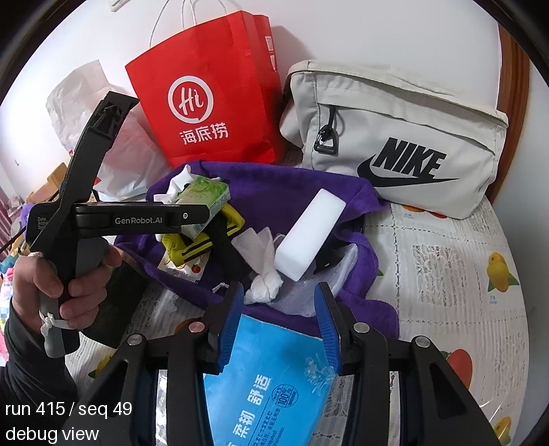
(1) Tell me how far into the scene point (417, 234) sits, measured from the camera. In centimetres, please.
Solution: Around 23.2 cm.
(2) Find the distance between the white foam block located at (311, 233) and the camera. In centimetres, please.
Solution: Around 18.1 cm.
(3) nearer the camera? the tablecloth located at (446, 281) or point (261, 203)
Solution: The tablecloth located at (446, 281) is closest.
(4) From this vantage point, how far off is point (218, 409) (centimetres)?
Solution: It's 10.2 cm away.
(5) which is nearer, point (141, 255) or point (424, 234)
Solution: Should be point (424, 234).
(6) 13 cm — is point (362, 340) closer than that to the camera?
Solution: Yep.
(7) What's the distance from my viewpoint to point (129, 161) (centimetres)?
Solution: Its depth is about 32.2 cm.
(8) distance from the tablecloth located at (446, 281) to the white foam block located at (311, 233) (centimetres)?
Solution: It comes to 17.7 cm.
